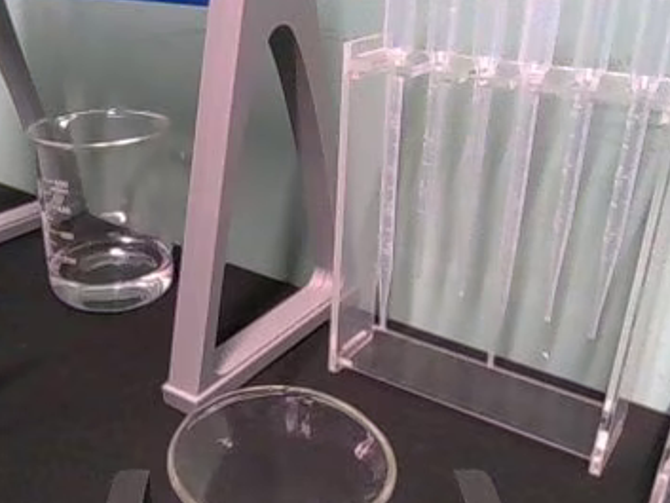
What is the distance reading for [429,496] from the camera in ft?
1.135

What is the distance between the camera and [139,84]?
559 millimetres

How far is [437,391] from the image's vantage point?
411mm

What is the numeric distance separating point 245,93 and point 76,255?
0.591 feet

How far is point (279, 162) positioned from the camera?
19.85 inches

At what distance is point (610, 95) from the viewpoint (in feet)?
1.056

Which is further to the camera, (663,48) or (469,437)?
(469,437)

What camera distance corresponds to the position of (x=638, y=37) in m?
0.313

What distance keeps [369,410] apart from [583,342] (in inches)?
4.94

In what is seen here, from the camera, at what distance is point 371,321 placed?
45.7cm

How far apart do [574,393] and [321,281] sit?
0.169 metres

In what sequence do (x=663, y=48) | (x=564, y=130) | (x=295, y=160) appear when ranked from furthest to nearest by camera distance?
(x=295, y=160) > (x=564, y=130) > (x=663, y=48)

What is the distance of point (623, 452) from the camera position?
38.0 centimetres

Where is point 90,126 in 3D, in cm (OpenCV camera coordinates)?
(-17.0, -8.7, 50.5)

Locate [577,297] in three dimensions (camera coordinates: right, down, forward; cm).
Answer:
(13.0, 2.5, 41.5)

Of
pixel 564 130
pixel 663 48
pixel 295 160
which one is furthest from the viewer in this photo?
pixel 295 160

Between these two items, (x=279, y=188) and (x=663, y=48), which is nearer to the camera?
(x=663, y=48)

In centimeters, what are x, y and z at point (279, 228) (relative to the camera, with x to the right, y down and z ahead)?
(-4.0, -1.6, 52.5)

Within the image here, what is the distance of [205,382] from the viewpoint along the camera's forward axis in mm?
390

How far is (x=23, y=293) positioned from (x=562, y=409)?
1.148 ft

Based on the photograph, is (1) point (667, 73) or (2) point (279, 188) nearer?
(1) point (667, 73)

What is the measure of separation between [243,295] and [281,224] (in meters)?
0.056
